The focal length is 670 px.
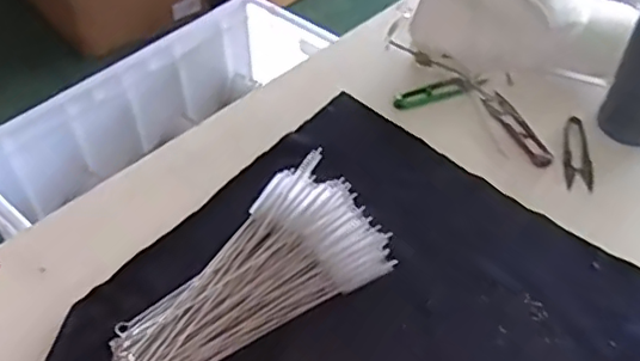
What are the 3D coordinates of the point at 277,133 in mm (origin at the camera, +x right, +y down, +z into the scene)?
(-44, -49, 696)

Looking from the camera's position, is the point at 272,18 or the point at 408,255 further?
the point at 272,18

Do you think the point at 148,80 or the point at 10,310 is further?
the point at 148,80

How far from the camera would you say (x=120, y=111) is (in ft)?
3.706

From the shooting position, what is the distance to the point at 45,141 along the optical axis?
1045 millimetres

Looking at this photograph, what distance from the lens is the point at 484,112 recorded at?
72.0 cm

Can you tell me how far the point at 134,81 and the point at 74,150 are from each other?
0.156m

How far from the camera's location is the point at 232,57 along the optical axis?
126.3 cm

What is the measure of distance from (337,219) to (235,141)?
177mm

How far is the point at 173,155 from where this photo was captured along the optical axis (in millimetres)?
680

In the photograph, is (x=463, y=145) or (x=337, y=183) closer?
(x=337, y=183)

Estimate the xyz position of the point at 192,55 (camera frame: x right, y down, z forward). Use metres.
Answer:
(-0.229, -0.225, 1.208)

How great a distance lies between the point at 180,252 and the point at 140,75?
64.1 cm

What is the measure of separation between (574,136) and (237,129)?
13.79 inches

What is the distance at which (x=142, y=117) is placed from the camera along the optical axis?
3.794ft

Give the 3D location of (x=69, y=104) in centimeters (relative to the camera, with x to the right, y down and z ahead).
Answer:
(-39.3, -11.9, 105.5)

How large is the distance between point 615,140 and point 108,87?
0.781 m

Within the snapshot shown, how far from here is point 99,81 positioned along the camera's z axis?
1.088m

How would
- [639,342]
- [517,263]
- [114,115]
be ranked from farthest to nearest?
[114,115] → [517,263] → [639,342]

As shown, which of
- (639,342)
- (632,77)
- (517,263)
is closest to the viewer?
(639,342)

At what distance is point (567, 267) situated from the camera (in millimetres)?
583

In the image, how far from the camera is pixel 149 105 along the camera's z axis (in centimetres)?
116.2

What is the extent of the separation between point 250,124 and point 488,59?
27.7 centimetres
